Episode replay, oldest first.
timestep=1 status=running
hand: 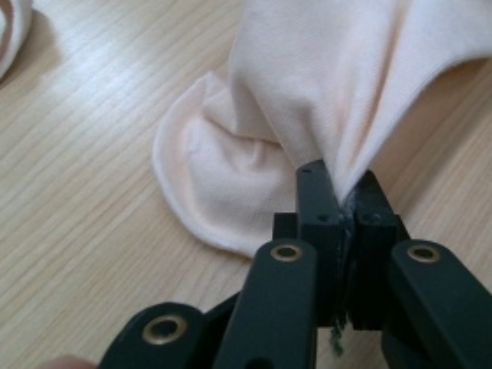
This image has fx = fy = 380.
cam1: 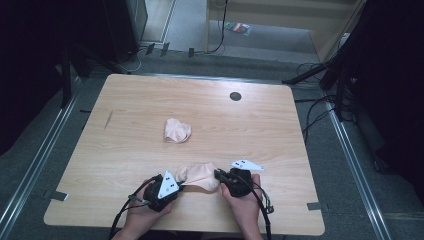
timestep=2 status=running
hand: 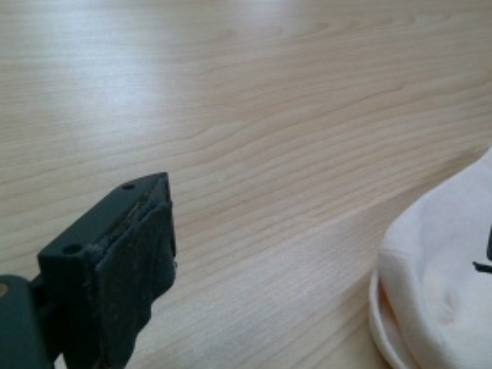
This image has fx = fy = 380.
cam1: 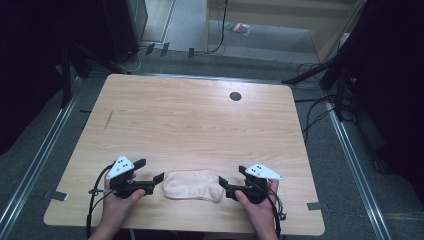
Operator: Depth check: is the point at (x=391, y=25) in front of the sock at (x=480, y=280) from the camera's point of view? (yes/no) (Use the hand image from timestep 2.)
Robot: no
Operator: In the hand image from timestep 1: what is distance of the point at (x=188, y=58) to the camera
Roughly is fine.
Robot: 16cm
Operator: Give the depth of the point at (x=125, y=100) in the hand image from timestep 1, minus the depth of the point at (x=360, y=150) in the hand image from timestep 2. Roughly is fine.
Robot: -5cm
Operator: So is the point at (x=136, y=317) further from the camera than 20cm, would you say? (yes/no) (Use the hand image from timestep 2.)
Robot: no
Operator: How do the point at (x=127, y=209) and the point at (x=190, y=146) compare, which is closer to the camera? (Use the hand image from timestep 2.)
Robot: the point at (x=127, y=209)
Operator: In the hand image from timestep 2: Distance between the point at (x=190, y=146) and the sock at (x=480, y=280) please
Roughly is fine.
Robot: 14cm
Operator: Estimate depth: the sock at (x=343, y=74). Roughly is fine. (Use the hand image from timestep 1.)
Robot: 10cm
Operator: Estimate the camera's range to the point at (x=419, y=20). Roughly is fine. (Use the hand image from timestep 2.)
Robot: 37cm
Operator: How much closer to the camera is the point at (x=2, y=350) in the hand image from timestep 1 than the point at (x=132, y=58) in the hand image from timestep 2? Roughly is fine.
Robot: 12cm
